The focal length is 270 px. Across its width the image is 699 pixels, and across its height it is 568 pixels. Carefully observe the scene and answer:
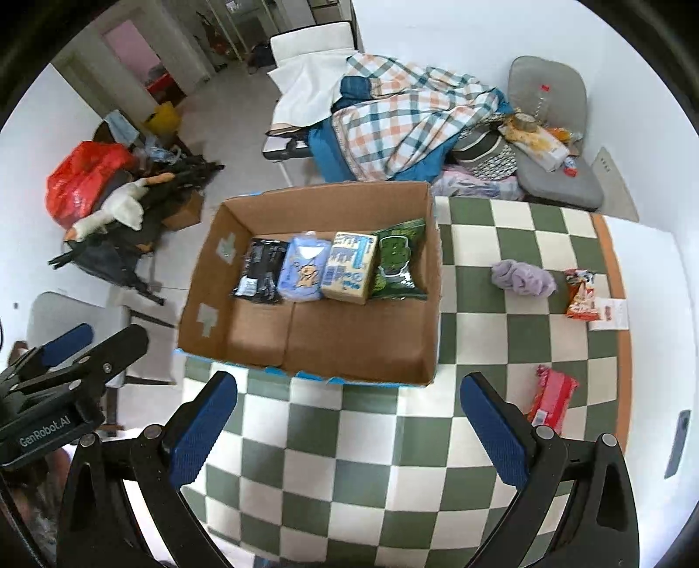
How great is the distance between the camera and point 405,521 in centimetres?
27.9

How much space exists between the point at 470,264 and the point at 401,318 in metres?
0.14

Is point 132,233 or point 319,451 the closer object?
point 319,451

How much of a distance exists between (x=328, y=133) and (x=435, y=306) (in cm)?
84.6

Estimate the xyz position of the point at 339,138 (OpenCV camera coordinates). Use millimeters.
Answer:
(-27, -565, 846)

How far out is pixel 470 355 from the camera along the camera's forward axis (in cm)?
34.0

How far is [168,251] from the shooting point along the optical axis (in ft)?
5.08

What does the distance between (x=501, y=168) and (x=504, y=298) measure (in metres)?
0.70

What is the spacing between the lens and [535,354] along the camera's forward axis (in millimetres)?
316

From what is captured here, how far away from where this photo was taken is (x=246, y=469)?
350 mm

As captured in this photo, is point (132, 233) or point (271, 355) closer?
point (271, 355)

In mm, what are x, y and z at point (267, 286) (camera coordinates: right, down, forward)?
(-126, -16, 413)

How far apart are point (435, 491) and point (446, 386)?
0.16 metres

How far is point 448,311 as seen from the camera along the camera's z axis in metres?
0.37

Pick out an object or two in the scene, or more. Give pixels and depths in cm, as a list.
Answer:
- orange-red snack bag (578, 294): 28.7 cm
- flat pinkish-red packet (552, 395): 26.9 cm

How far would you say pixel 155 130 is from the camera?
6.813 ft

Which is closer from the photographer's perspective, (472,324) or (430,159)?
(472,324)

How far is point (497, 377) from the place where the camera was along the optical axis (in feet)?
1.05
